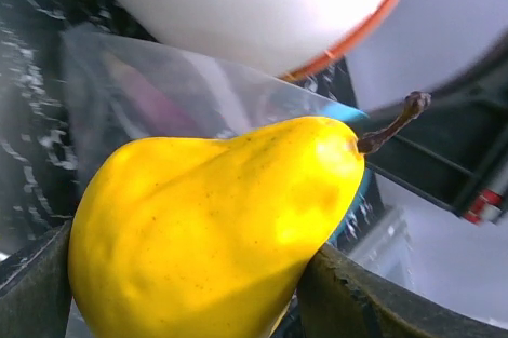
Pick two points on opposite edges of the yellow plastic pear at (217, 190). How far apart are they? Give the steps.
Real span ~ 5.6 cm
Endpoints: (141, 139), (313, 255)
Span in pixels = sqrt((313 - 141)**2 + (255 - 139)**2) = 207 px
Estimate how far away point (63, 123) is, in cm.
44.2
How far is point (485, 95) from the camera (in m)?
0.24
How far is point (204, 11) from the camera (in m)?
0.36
